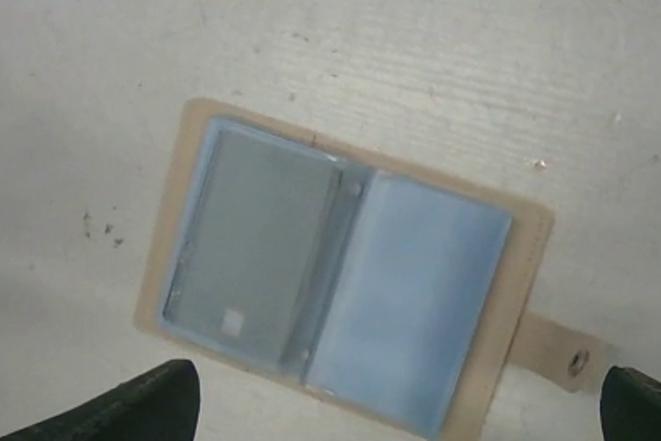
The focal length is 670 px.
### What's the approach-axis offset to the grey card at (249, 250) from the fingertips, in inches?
That'd be 4.5 inches.

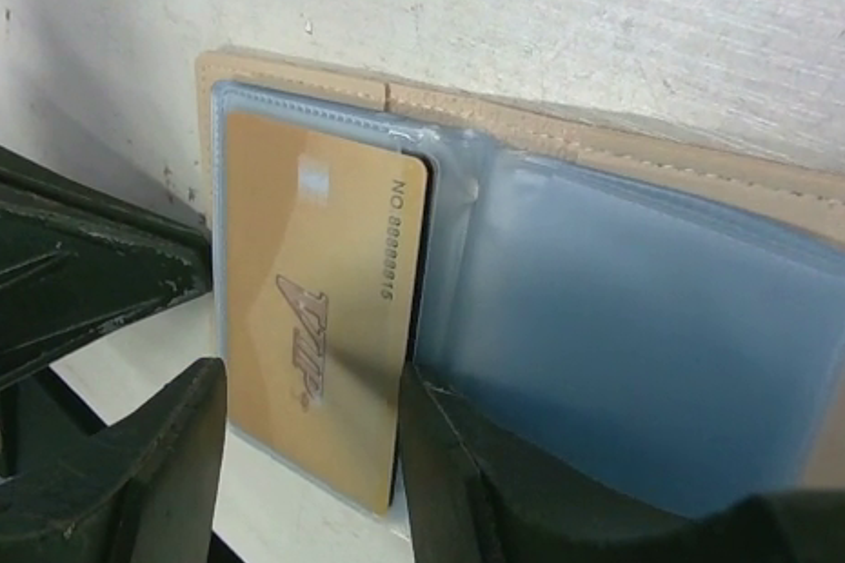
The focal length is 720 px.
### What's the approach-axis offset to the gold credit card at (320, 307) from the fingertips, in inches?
That'd be 0.6 inches.

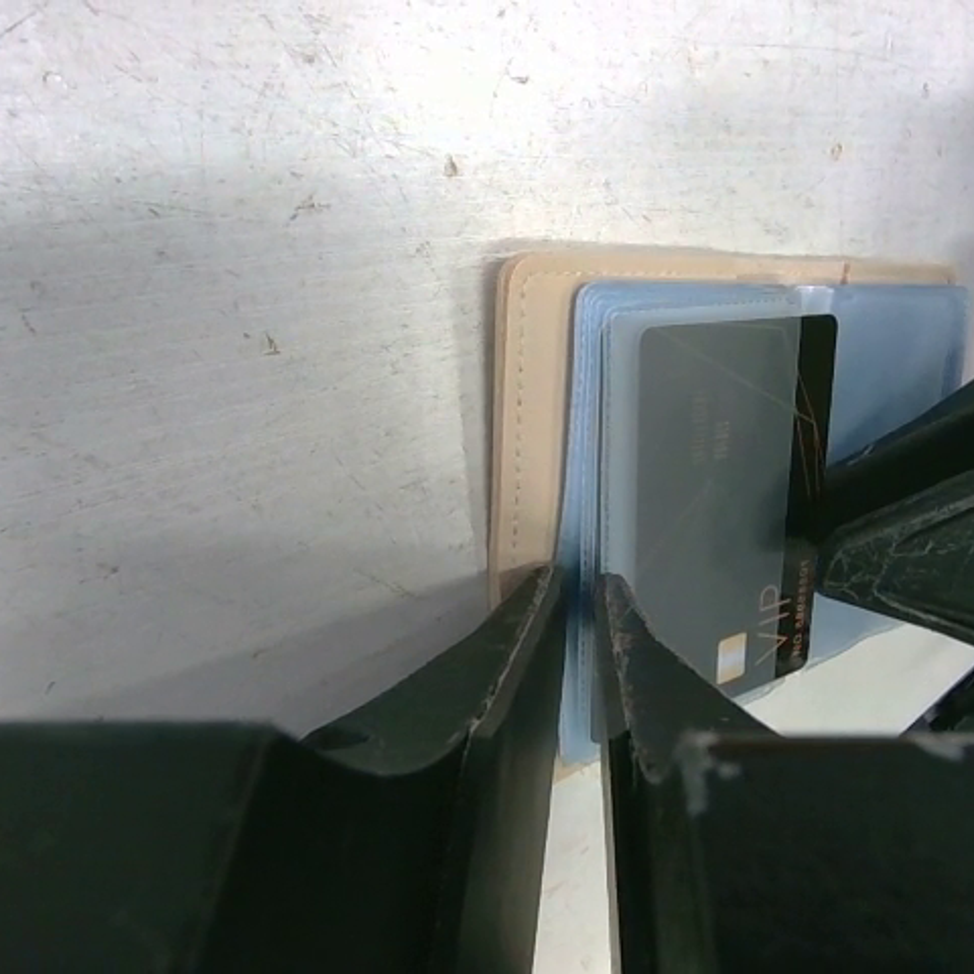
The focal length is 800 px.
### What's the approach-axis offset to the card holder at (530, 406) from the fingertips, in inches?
That'd be 0.7 inches.

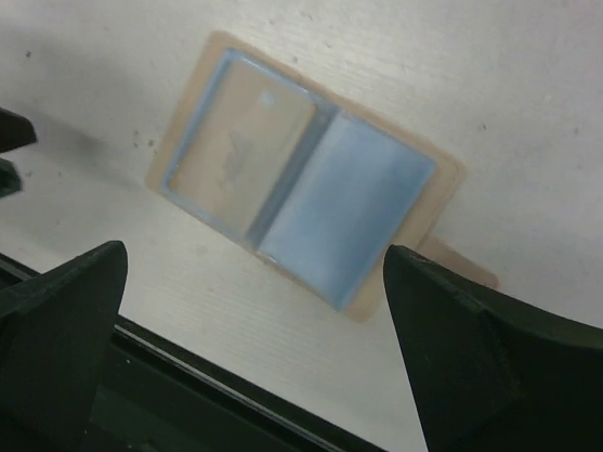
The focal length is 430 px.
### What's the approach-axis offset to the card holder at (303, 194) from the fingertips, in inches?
That'd be 3.0 inches.

